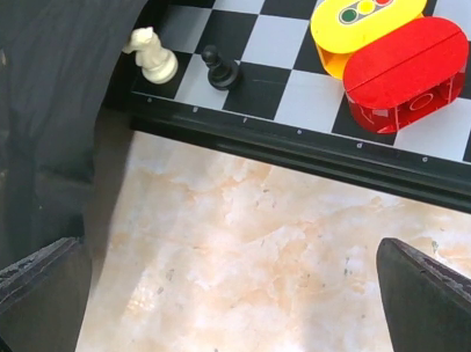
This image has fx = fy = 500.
- With the camera held level facing south, which way from centre lies the yellow block near <367, 8>, west or east?
1. west
2. east
- 1
- Turn the image a quarter turn counterclockwise. Which of the red block near <404, 77> or the yellow block near <367, 8> would then be further left?
1. the yellow block
2. the red block
- 1
- If the items were listed from top to bottom as they appear in the image, would the yellow block near <367, 8> come after the red block near <404, 77>?
1. no
2. yes
- 1
